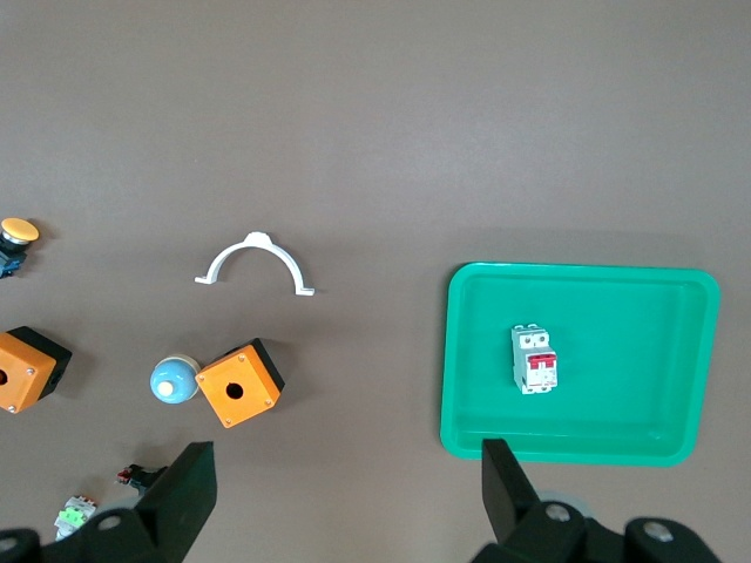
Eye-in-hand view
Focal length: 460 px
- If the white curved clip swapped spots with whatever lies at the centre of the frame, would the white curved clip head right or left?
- right
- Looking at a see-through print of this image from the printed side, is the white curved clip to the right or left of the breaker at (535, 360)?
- left
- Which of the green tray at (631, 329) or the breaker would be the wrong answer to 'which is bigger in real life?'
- the breaker
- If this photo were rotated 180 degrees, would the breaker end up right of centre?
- no
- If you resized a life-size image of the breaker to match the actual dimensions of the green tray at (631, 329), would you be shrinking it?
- no
